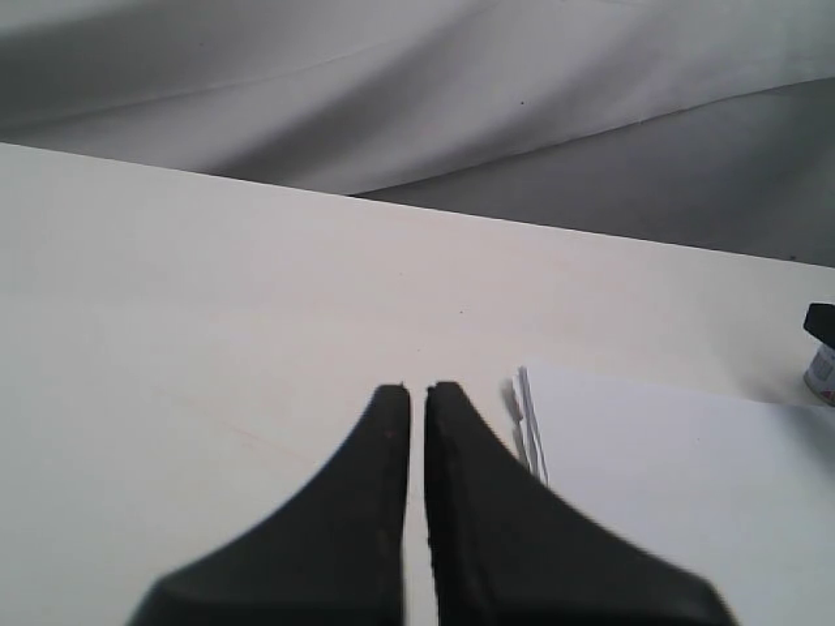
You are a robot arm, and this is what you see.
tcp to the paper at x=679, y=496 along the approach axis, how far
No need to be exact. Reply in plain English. Estimated 0.22 m.
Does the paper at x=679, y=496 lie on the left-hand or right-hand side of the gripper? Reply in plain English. Hmm, right.
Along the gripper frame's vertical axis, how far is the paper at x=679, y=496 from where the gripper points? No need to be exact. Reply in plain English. Jog 0.18 m down.
